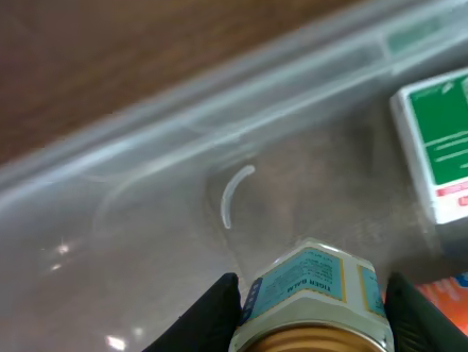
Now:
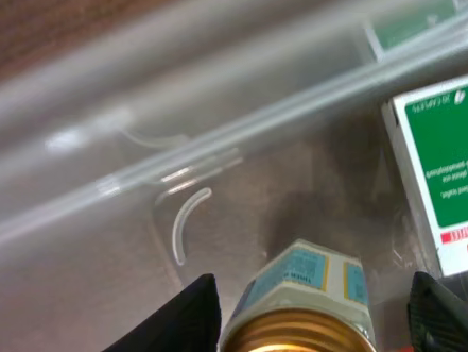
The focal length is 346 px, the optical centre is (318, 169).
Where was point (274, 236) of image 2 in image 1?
[306, 200]
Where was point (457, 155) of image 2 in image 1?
[446, 131]
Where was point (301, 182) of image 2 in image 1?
[326, 159]
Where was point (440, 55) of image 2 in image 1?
[434, 58]
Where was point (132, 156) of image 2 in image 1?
[190, 141]
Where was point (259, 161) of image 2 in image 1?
[292, 143]
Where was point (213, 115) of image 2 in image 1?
[256, 107]
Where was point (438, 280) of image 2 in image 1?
[436, 237]
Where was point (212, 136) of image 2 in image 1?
[255, 124]
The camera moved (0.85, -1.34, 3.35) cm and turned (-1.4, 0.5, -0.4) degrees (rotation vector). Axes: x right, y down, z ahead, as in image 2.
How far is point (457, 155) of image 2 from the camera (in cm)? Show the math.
Same point in image 1: (446, 131)
Lens distortion: small
With the camera's turn undone = (446, 131) rotated by (1.4, -0.5, 0.4) degrees = (443, 123)
Disparity in y = 123 - 155 = -32 px
Pixels from centre = 123 - 169 = -46 px
Depth = (focal length · move down - pixels from centre · move ahead) / disparity = (346 · (-1.34) - (-46) · 3.35) / (-32) = (-463.64 - (-154.1)) / (-32) = -309.54 / (-32) = 9.7 cm
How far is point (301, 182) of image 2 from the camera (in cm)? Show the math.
Same point in image 1: (326, 159)
Lens distortion: small
With the camera's turn undone = (326, 159) rotated by (1.4, -0.5, 0.4) degrees = (323, 151)
Disparity in y = 151 - 182 = -31 px
Pixels from centre = 151 - 169 = -18 px
Depth = (focal length · move down - pixels from centre · move ahead) / disparity = (346 · (-1.34) - (-18) · 3.35) / (-31) = (-463.64 - (-60.3)) / (-31) = -403.34 / (-31) = 13.0 cm
